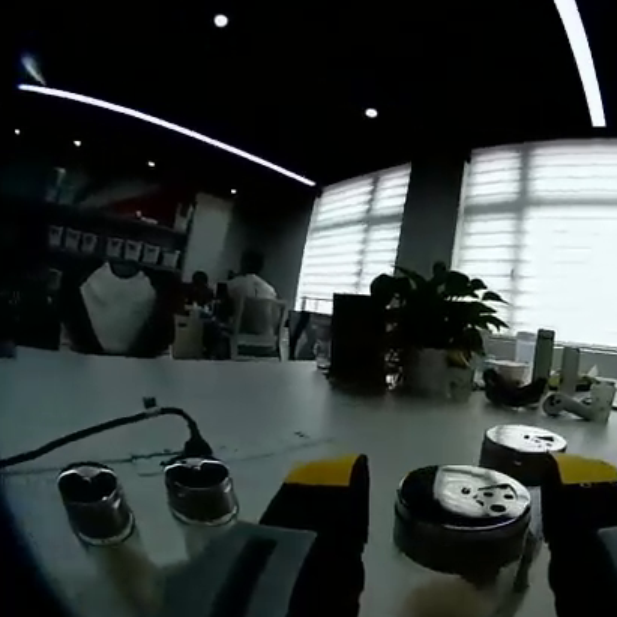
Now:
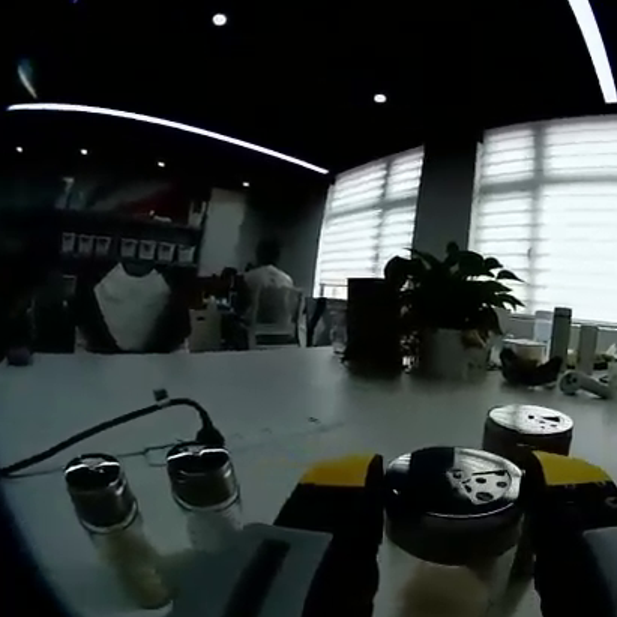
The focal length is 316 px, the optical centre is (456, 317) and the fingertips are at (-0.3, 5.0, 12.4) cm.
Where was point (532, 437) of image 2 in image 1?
[527, 455]
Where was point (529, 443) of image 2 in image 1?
[524, 460]
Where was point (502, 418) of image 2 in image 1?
[499, 437]
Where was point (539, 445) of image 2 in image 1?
[533, 463]
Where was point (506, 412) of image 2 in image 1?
[503, 431]
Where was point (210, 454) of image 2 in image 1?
[208, 467]
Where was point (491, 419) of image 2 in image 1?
[488, 438]
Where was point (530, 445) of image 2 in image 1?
[524, 464]
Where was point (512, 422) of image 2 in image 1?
[510, 441]
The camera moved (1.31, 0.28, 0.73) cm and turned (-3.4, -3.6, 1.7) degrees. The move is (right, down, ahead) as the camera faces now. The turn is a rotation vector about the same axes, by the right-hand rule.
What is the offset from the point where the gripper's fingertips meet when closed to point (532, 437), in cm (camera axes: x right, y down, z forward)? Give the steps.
In image 1: (527, 455)
Lens distortion: too large to triangulate
Depth by eye ≈ 15.7 cm
Right of the camera ≈ 4.0 cm
Down from the camera ≈ 6.4 cm
From the fingertips = (right, down, depth) - fingertips = (4.0, 6.4, 15.7) - (-0.3, 5.0, 12.4) = (4.3, 1.4, 3.3) cm
If I closed now, would that point be between the fingertips? no
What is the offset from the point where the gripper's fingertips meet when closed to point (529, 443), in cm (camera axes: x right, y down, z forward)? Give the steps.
In image 1: (524, 460)
Lens distortion: too large to triangulate
Depth by eye ≈ 15.7 cm
Right of the camera ≈ 3.9 cm
Down from the camera ≈ 6.8 cm
From the fingertips = (right, down, depth) - fingertips = (3.9, 6.8, 15.7) - (-0.3, 5.0, 12.4) = (4.2, 1.8, 3.3) cm
If I closed now, would that point be between the fingertips? no
